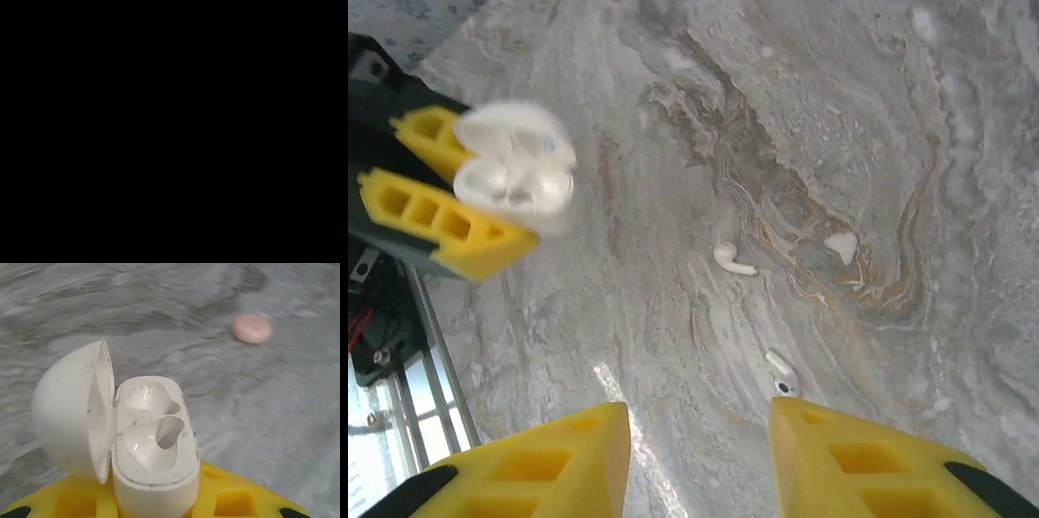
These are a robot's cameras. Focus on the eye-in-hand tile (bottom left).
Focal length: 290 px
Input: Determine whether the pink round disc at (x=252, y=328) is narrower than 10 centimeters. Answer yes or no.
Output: yes
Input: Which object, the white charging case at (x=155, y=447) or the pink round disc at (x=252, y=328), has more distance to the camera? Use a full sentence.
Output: Of the white charging case at (x=155, y=447) and the pink round disc at (x=252, y=328), the one sitting further away is the pink round disc.
